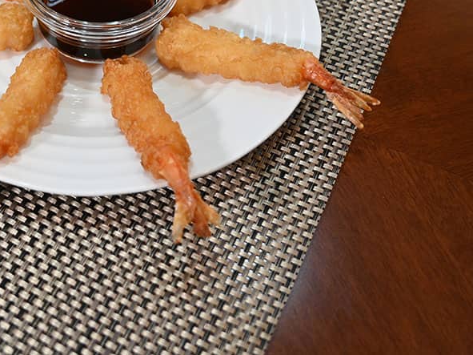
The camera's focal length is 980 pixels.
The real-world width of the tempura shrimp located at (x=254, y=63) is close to 24 millimetres.
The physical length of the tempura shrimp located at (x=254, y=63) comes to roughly 130 millimetres.
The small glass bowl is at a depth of 554 millimetres.
